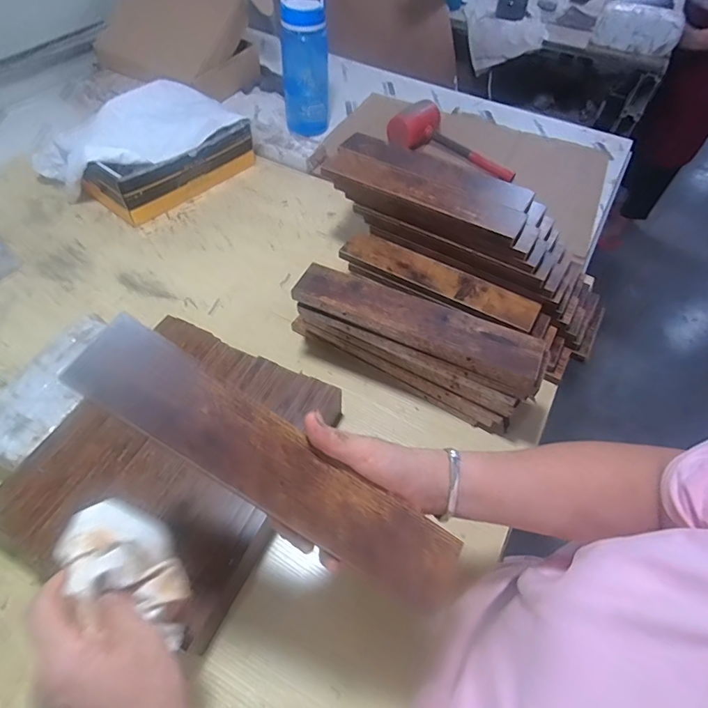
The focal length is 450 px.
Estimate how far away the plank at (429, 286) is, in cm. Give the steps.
Opposite edges: (344, 243), (535, 322)
True size: about 31.3 cm
Size in pixels = sqrt((535 - 344)^2 + (322 - 243)^2) = 207 px
Distance from the camera = focal length * true size / size in pixels = 450 * 31.3 / 207 = 68.0 cm
